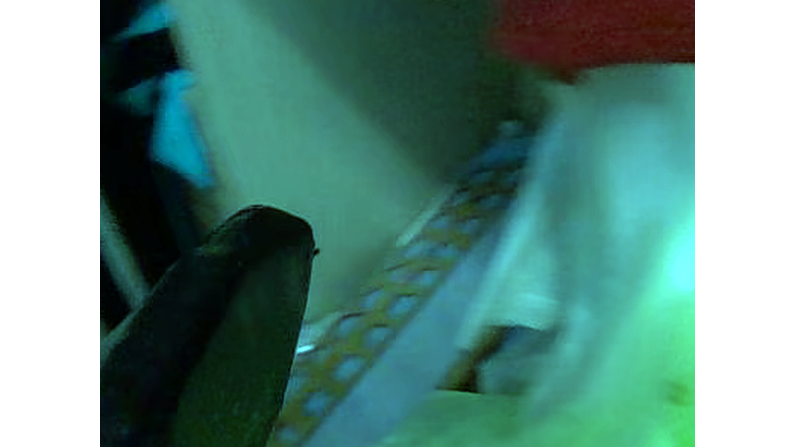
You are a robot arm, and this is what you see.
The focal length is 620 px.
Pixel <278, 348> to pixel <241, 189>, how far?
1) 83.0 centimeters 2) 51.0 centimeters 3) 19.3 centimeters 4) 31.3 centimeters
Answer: 2
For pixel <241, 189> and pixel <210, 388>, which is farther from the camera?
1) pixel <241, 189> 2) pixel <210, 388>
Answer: 1
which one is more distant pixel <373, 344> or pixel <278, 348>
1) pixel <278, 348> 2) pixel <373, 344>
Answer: 2
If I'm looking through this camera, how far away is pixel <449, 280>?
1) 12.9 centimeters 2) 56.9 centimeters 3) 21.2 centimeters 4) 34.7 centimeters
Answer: 2
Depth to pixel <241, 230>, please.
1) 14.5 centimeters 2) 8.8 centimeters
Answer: 2
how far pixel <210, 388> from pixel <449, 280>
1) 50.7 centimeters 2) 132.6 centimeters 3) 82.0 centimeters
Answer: 1
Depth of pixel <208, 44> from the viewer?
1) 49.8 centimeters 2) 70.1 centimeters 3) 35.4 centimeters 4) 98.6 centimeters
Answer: 1
